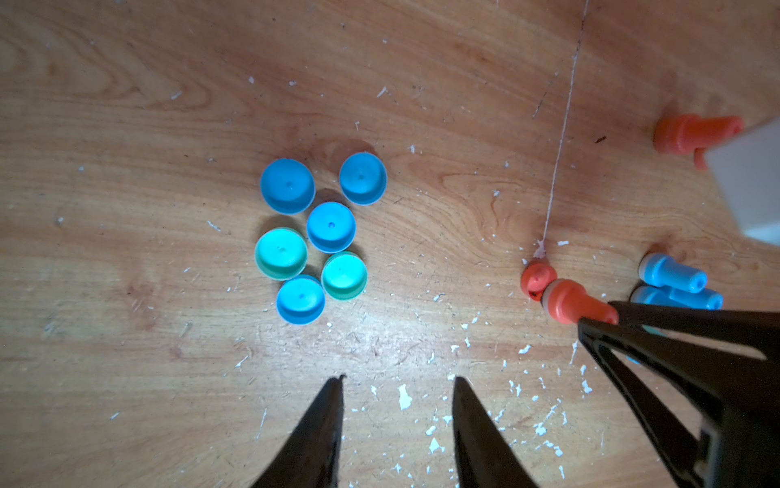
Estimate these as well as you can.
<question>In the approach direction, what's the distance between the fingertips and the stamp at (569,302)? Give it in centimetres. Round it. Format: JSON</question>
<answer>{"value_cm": 8}</answer>
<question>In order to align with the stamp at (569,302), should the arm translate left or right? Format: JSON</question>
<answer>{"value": "right"}</answer>
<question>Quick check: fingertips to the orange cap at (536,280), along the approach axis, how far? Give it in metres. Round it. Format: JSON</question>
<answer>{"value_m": 0.10}</answer>
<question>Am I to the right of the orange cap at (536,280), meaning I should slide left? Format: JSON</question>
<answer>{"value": false}</answer>
